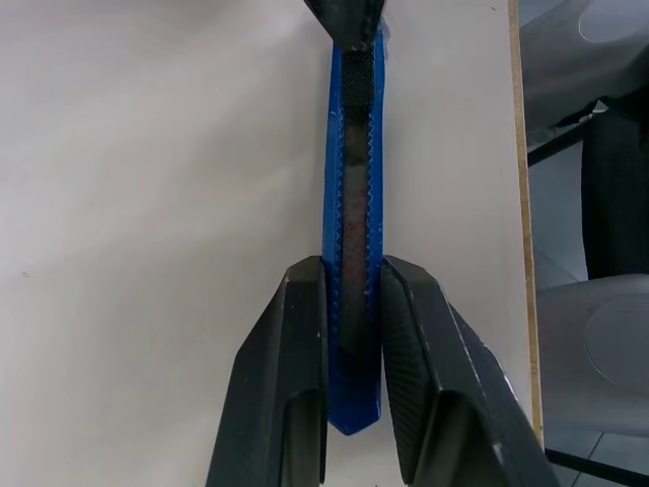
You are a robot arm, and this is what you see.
Prompt: How far do you reckon pixel (493,184) is from the blue cutter seen at (353,204)?
Response: 4.4cm

Prompt: Checking: how far is the blue cutter seen at (353,204) from my camera right now?
Response: 9.7cm

Prompt: how far apart pixel (379,111) and pixel (432,285)
Response: 5.0cm

Prompt: How much distance lies between pixel (355,148) and pixel (161,318), point to point?
Response: 6.5cm

